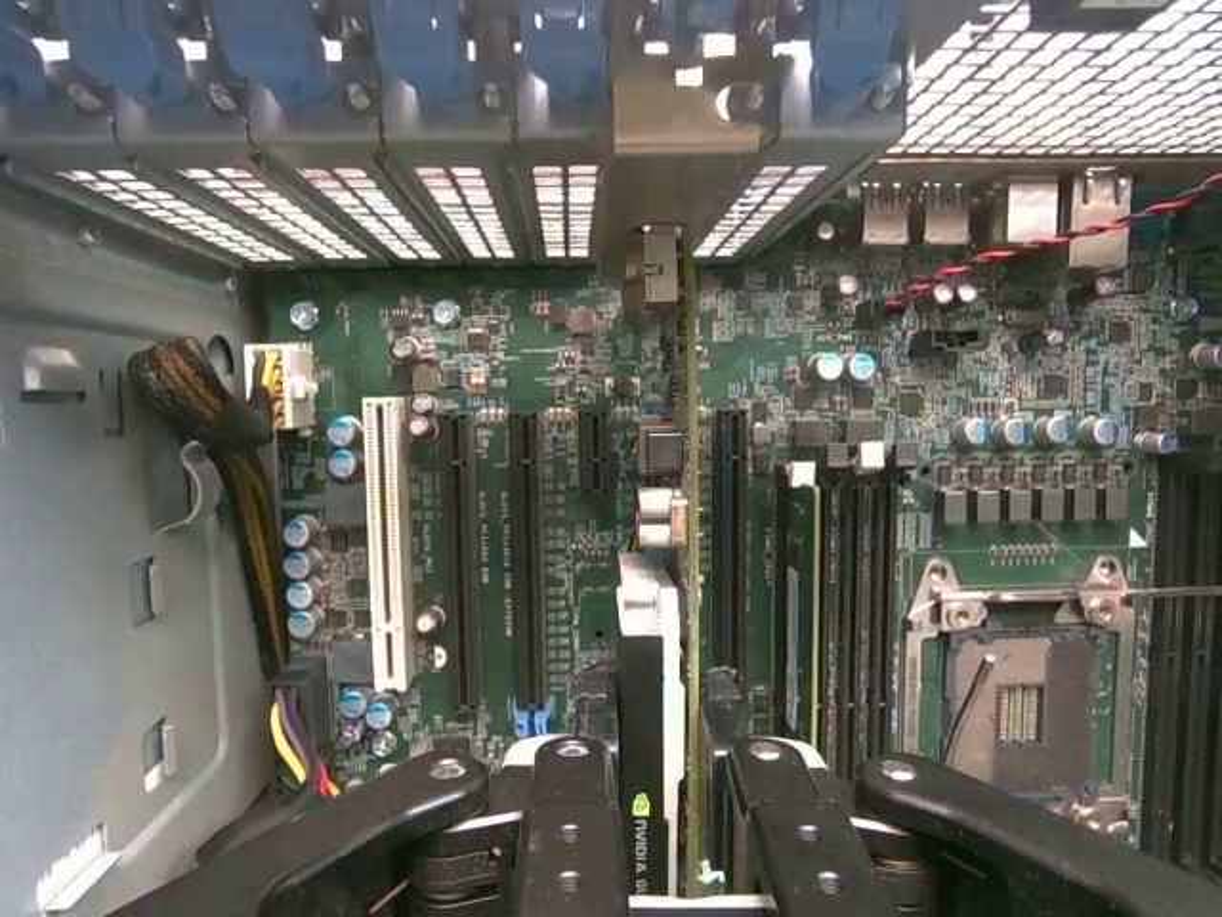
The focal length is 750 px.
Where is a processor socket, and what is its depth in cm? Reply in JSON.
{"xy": [1012, 698], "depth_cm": 24.0}
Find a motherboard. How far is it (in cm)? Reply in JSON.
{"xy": [518, 344], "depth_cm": 22.6}
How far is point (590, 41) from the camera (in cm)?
10.4
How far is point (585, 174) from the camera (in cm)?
13.7
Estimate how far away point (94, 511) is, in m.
0.152
